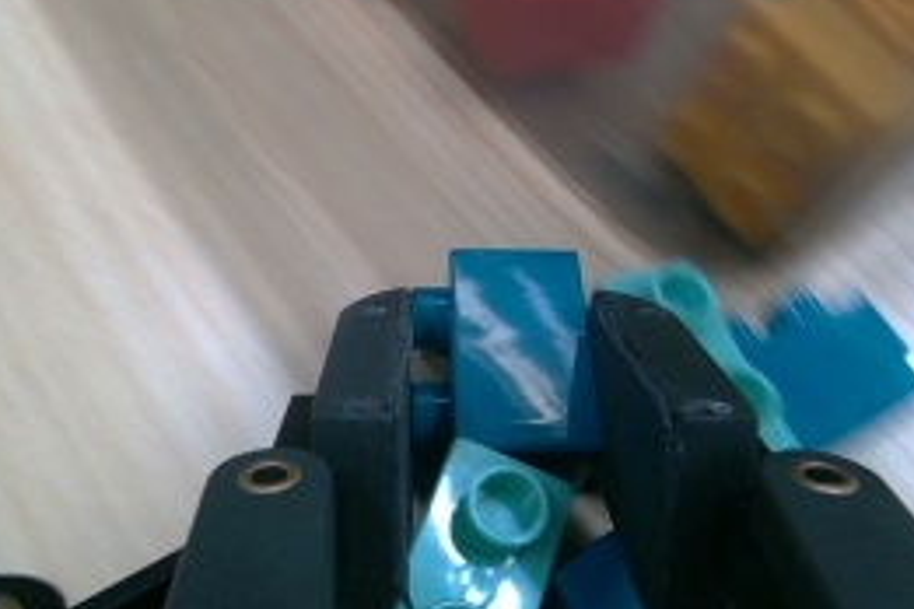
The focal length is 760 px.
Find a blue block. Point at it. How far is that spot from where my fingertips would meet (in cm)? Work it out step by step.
Where the fingertips would meet: pixel (499, 355), depth ≈ 11.2 cm
Blue block: pixel (831, 355), depth ≈ 12.6 cm
Forward = object depth − fingertip depth = 12.6 − 11.2 = 1.4 cm
Right of the fingertips ≈ 5.6 cm
Down from the fingertips ≈ 0.1 cm
Total distance = √(forward² + right² + down²) = √(1.4² + 5.6² + 0.1²) = 5.8 cm
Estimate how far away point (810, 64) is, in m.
0.116
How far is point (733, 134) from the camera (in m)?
0.129
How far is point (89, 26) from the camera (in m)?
0.145
